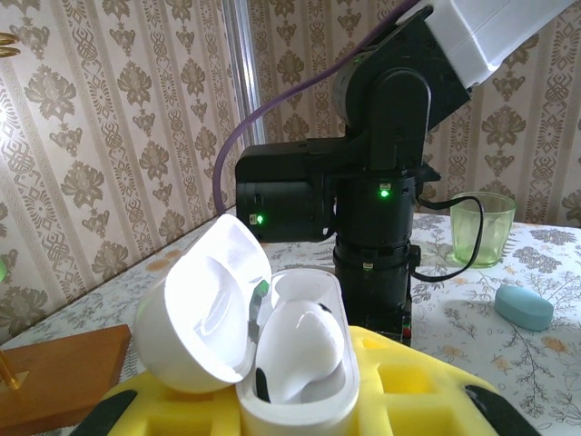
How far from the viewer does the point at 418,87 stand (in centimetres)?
19.1

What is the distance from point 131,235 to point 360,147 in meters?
0.533

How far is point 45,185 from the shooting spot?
1.641 ft

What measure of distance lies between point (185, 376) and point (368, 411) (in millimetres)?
33

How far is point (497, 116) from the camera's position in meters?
0.623

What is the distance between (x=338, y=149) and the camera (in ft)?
0.743

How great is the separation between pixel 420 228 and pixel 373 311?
0.416m

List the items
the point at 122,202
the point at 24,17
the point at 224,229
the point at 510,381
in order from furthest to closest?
1. the point at 122,202
2. the point at 24,17
3. the point at 510,381
4. the point at 224,229

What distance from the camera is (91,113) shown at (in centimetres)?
54.7

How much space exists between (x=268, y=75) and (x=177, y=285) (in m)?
0.822

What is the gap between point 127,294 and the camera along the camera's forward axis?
21.10 inches

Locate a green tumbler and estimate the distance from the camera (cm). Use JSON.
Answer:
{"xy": [497, 233], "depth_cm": 47.3}

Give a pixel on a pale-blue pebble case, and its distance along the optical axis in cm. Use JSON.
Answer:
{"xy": [524, 306], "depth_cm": 38.7}

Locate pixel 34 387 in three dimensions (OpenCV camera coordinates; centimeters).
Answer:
(-26.7, 17.4, 36.1)

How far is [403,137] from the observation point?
203 mm

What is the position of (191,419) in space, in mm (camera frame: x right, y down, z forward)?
(-18, 36, 63)

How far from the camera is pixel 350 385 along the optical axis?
0.067 metres

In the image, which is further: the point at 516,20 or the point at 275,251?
the point at 275,251

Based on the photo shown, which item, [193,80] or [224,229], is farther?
[193,80]
